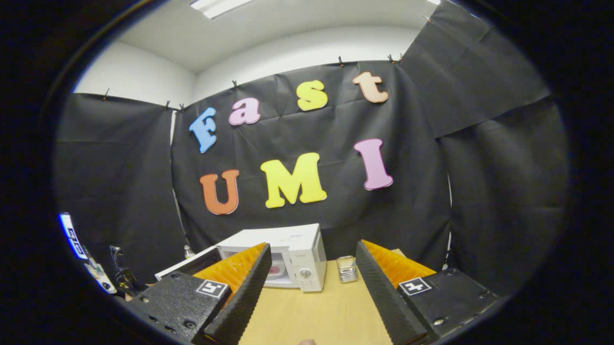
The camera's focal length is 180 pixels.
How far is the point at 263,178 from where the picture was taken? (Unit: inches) The depth is 39.2 inches.
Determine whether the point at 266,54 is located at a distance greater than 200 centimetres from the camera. No
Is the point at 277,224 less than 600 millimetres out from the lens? No
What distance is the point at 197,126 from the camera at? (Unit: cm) Close to 108.1 centimetres.
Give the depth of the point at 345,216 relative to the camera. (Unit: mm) The camera is 894 millimetres from the point at 345,216.
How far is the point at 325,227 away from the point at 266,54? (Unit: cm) approx 169.9 centimetres
